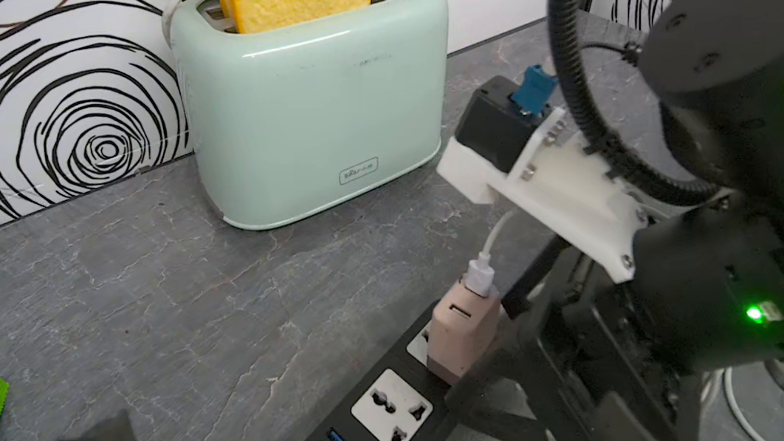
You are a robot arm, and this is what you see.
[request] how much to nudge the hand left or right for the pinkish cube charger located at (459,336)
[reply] right: 2 in
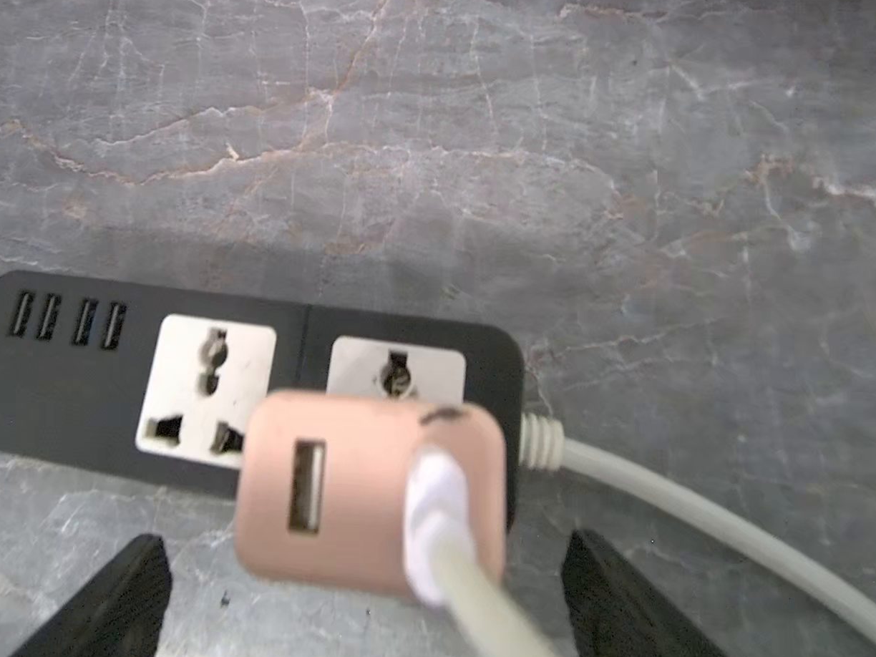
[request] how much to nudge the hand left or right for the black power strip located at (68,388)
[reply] left: 3 in
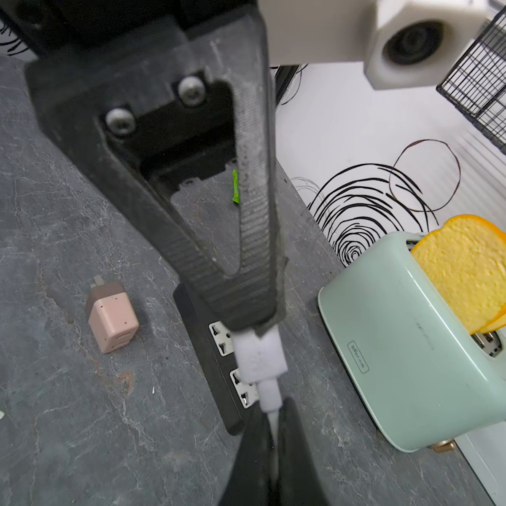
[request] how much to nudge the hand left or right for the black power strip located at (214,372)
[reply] left: 2 in
